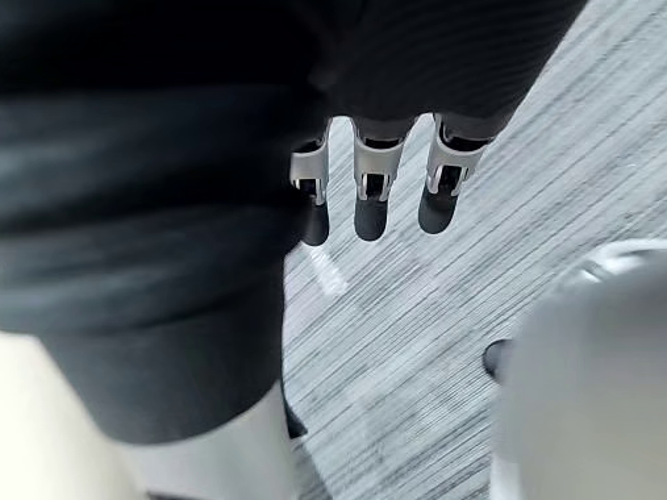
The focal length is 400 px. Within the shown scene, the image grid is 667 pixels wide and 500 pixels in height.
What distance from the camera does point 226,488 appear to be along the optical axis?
0.06m

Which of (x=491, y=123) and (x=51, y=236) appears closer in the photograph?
(x=51, y=236)

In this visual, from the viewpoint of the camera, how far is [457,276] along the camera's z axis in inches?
23.41

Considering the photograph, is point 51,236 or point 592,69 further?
point 592,69

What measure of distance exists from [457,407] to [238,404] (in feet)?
1.87

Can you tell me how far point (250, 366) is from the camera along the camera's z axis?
6.2cm

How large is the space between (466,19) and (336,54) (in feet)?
0.07

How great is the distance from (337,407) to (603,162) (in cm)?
53.3

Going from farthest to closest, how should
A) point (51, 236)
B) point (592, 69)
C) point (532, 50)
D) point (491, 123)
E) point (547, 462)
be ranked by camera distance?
1. point (592, 69)
2. point (547, 462)
3. point (491, 123)
4. point (532, 50)
5. point (51, 236)

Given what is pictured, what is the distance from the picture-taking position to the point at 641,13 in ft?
1.80

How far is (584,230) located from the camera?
1.719ft

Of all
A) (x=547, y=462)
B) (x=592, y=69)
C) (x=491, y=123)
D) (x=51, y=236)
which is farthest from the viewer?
(x=592, y=69)

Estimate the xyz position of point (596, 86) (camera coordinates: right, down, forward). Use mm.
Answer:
(368, -228, 556)

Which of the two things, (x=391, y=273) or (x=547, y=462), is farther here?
(x=391, y=273)

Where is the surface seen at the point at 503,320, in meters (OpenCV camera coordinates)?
(0.240, 0.100, 0.550)

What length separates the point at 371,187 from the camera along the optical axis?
16.8cm

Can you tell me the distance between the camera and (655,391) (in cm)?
14.1

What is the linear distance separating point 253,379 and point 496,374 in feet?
1.80

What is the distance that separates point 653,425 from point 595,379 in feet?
0.08

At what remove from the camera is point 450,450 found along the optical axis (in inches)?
21.62

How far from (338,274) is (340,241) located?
0.196 feet

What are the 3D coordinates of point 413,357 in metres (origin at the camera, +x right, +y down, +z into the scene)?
(0.125, 0.166, 0.603)

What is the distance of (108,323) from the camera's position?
51mm
